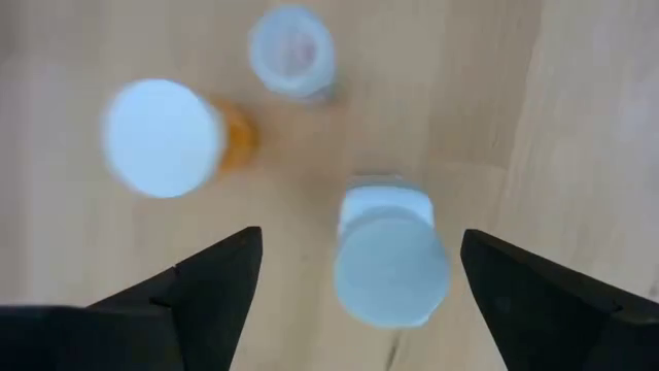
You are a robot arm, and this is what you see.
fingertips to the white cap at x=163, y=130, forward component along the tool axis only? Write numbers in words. three centimetres
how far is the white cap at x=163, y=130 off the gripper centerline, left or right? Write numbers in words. left seven centimetres
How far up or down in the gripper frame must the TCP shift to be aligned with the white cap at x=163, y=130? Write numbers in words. up three centimetres
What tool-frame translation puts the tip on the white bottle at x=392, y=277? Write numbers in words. right one centimetre, down one centimetre, back zero centimetres
